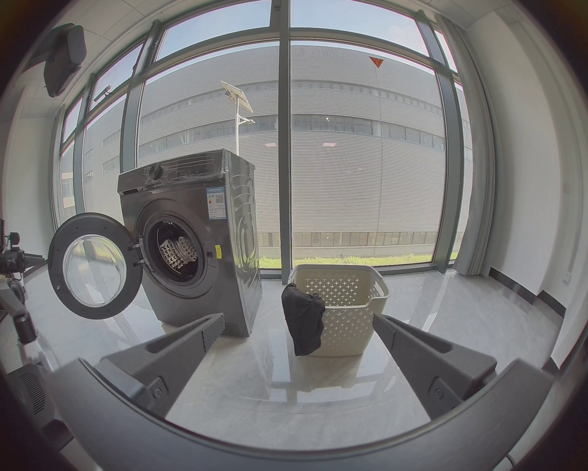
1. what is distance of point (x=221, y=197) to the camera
~497 millimeters.
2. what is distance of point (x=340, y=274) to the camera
~732 millimeters.
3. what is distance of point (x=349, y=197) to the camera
~1104 millimeters.
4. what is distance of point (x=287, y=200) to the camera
~1008 millimeters.
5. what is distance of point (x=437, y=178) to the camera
~1060 millimeters.
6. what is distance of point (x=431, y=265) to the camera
~1247 millimeters.
